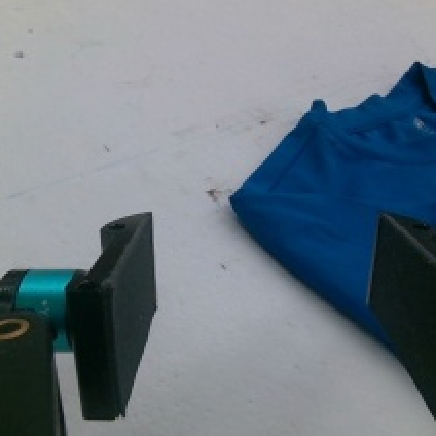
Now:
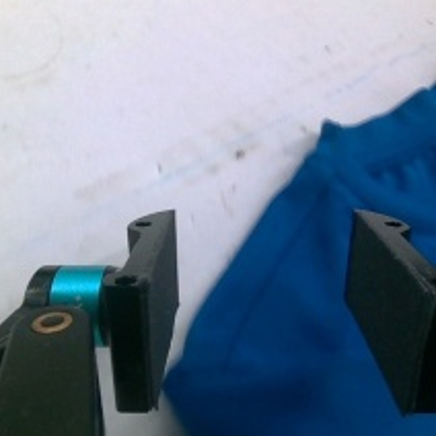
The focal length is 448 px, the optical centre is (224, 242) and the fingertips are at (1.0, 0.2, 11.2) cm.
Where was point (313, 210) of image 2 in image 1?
[309, 142]
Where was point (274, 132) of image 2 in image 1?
[283, 114]
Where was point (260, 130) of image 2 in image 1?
[274, 112]
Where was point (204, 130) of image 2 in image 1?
[241, 111]
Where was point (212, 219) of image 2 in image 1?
[249, 148]
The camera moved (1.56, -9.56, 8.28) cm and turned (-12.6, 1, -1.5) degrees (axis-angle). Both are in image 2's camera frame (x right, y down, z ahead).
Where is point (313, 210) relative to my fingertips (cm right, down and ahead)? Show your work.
Match in image 1: (309, 142)
Lens distortion: small
Without the rotation = (309, 142) rotated by (12.6, -1, 1.5) degrees = (311, 34)
Shift in y = 34 - 210 = -176 px
Pixels from centre = 34 - 242 = -208 px
Depth = (focal length * move down - pixels from centre * move ahead) / shift = (448 * (-9.56) - (-208) * 8.28) / (-176) = (-4282.88 - (-1722.24)) / (-176) = -2560.64 / (-176) = 14.5 cm
Right of the camera = (x - centre x) * depth / focal length = (313 - 224) * 14.5 / 448 = 2.9 cm
Down from the camera = (y - centre y) * depth / focal length = (210 - 242) * 14.5 / 448 = -1.0 cm
Offset = (right, down, depth) - fingertips = (2.9, -1.0, 14.5) - (1.0, 0.2, 11.2) = (1.9, -1.2, 3.3) cm
Between the fingers? no
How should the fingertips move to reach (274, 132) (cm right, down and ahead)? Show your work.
Match in image 1: (283, 114)
Lens distortion: small
Without the rotation = (283, 114) rotated by (12.6, -1, 1.5) degrees = (285, 0)
Shift in y = 0 - 132 = -132 px
Pixels from centre = 0 - 242 = -242 px
Depth = (focal length * move down - pixels from centre * move ahead) / shift = (448 * (-9.56) - (-242) * 8.28) / (-132) = (-4282.88 - (-2003.76)) / (-132) = -2279.12 / (-132) = 17.3 cm
Right of the camera = (x - centre x) * depth / focal length = (274 - 224) * 17.3 / 448 = 1.9 cm
Down from the camera = (y - centre y) * depth / focal length = (132 - 242) * 17.3 / 448 = -4.2 cm
Offset = (right, down, depth) - fingertips = (1.9, -4.2, 17.3) - (1.0, 0.2, 11.2) = (0.9, -4.4, 6.1) cm
Between the fingers? no
